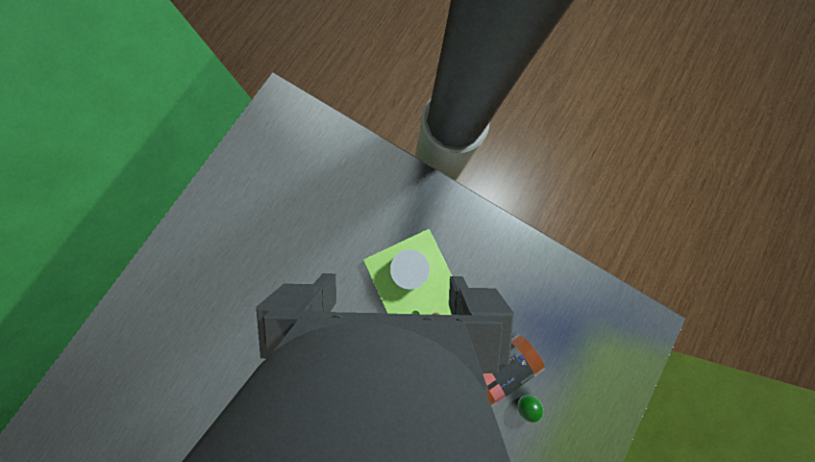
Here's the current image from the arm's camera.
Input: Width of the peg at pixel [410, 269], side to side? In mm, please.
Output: ~45 mm
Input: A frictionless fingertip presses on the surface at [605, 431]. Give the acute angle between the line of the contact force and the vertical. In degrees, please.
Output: ~0 deg
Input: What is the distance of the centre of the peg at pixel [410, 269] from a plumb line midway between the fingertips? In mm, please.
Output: ~23 mm
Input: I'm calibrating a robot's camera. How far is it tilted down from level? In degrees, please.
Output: ~82 deg
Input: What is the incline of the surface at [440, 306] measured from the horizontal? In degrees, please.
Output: ~0 deg
